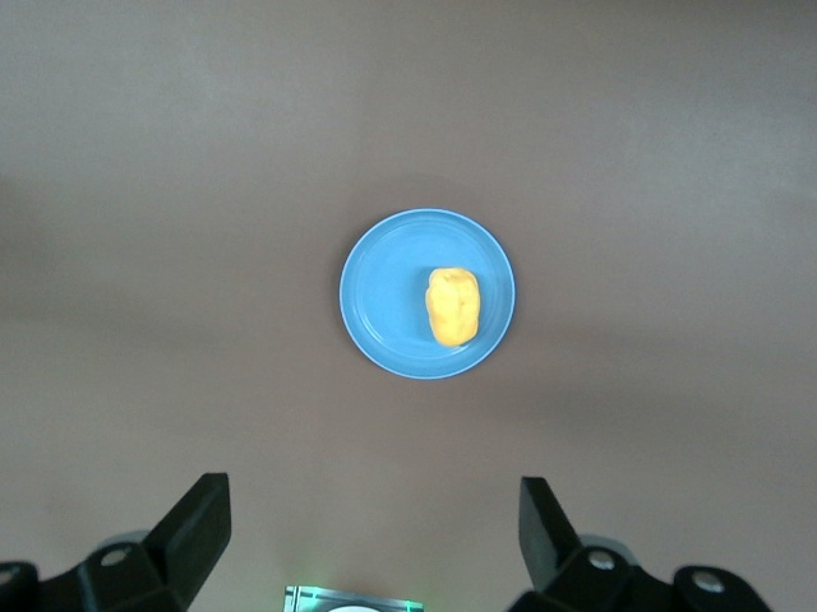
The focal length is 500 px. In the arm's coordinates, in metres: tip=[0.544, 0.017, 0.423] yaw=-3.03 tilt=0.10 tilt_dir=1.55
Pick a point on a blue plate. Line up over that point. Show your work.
Blue plate: at (389, 264)
Spot straight below the gripper: (403, 281)
Error right in the image ≈ -0.016 m
Error up in the image ≈ 0.020 m
Image right, in the arm's axes = (cos(yaw), sin(yaw)) = (cos(-3.03), sin(-3.03)) = (-0.994, -0.111)
Image up, in the arm's axes = (-sin(yaw), cos(yaw)) = (0.111, -0.994)
Move = error right × image right + error up × image up = -0.016 × (-0.994, -0.111) + 0.020 × (0.111, -0.994) = (0.018, -0.018) m
New position = tip + move = (0.544, 0.017) + (0.018, -0.018) = (0.562, -0.001) m
Length of the move = √(0.018² + (-0.018)²) = 0.025 m
Already lined up (within 0.02 m)? 0.025 ≥ 0.02, so no
